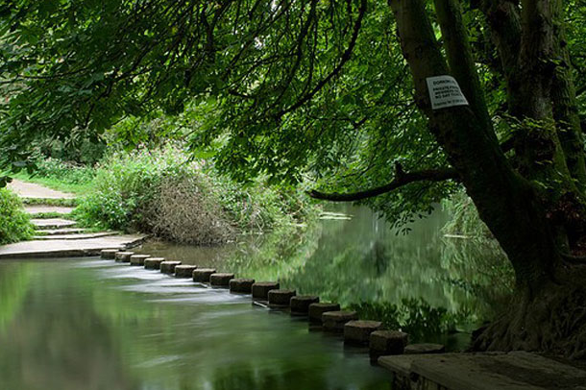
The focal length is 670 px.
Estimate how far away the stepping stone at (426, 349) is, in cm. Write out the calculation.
Edges: (403, 349), (444, 347)
True size ≈ 38.7 cm
Apparent size = √((444 − 403)² + (349 − 347)²) = 41 px
Depth = focal length × true size / apparent size = 670 × 38.7 / 41 = 632.4 cm
